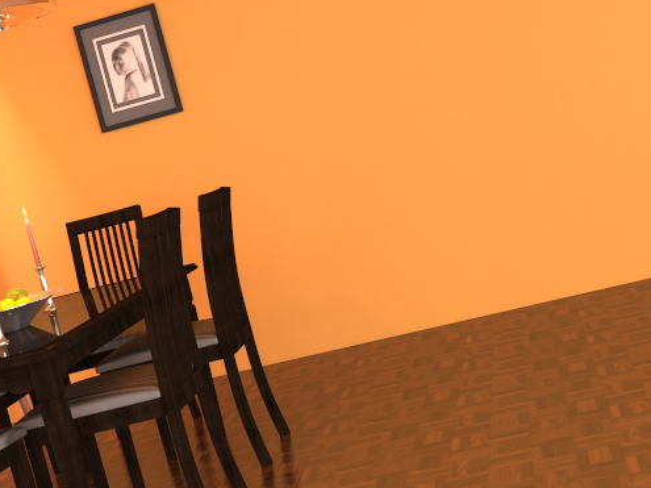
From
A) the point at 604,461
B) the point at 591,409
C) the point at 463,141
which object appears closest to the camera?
the point at 604,461

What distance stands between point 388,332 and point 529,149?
36.6 inches

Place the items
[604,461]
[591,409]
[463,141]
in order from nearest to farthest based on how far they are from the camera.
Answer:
[604,461], [591,409], [463,141]

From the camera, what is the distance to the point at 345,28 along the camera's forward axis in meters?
4.63

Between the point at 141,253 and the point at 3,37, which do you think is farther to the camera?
the point at 3,37

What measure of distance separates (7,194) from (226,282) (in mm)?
1809

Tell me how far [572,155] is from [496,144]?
298mm

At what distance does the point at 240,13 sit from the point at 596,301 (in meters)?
1.80

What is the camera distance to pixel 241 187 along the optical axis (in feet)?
15.7

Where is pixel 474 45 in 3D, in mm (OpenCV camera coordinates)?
(583, -780, 4565)

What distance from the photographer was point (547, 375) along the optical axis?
11.7 ft

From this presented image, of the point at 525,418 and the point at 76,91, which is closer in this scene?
the point at 525,418

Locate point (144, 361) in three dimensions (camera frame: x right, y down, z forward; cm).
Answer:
(-53, 34, 338)

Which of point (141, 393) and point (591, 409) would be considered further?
point (591, 409)

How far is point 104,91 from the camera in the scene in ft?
15.7

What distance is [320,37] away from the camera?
15.3 ft

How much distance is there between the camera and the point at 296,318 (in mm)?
4825

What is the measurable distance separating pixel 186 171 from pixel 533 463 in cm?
241

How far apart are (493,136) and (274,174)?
0.90 metres

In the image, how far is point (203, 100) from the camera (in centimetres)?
475

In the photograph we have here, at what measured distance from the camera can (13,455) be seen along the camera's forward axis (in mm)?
2733

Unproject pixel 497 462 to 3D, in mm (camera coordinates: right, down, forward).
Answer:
(420, 531, 2880)

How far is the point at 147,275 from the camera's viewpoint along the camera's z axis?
2.77m
